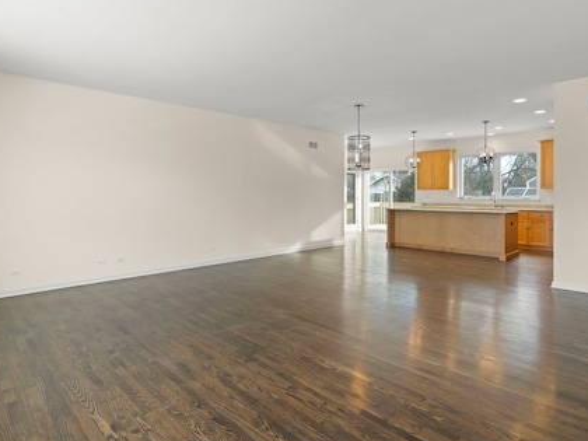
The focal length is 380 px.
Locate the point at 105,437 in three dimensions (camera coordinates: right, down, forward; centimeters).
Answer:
(-99, 113, 202)

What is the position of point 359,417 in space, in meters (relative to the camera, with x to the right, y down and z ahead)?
(0.36, 1.10, 2.26)

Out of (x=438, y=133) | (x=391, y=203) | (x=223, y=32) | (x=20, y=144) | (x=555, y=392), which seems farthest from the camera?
(x=391, y=203)

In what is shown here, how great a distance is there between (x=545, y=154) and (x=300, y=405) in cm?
905

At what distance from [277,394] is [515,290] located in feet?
13.1

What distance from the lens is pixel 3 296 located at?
448 cm

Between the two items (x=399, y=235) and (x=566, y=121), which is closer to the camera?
(x=566, y=121)

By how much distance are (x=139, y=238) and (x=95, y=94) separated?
2.17m

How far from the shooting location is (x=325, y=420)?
7.27 feet

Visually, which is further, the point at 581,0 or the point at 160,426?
the point at 581,0

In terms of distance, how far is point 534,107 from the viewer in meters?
6.47

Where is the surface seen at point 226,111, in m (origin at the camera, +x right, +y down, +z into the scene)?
(-1.24, -1.98, 6.69)

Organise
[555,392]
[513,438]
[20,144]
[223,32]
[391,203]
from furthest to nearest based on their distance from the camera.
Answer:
[391,203]
[20,144]
[223,32]
[555,392]
[513,438]

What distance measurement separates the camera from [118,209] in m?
5.45

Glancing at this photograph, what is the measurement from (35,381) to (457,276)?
539cm

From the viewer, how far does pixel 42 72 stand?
432 cm

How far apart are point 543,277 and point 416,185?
5573 mm

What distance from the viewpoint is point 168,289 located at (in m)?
5.02

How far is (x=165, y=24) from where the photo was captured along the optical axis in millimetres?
3157

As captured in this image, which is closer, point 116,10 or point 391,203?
point 116,10

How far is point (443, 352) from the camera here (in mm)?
3190

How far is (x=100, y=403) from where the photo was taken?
91.8 inches

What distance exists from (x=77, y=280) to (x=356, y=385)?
165 inches
